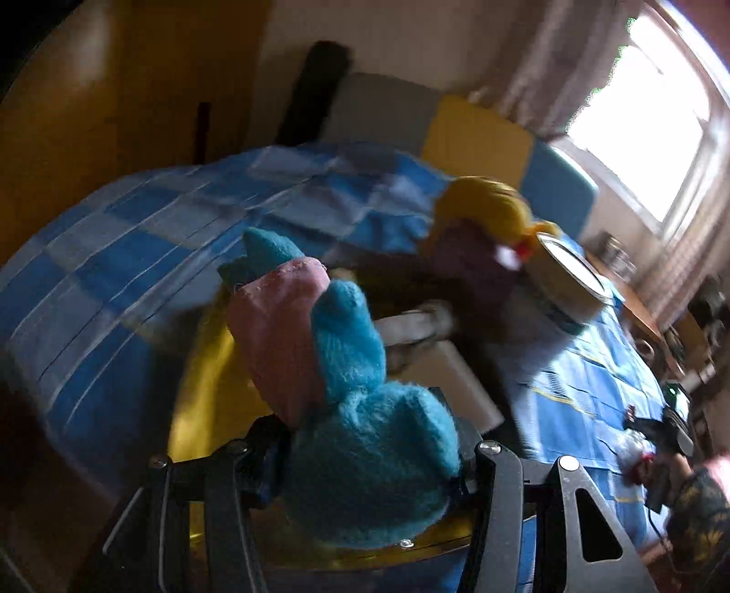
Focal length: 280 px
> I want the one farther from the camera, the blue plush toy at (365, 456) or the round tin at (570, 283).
the round tin
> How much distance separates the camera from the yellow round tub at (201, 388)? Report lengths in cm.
18.8cm
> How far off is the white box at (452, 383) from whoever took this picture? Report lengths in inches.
9.1in
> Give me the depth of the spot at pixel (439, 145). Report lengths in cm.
81.5cm
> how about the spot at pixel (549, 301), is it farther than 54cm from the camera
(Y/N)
N
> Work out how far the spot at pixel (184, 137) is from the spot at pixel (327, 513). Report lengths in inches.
46.4in
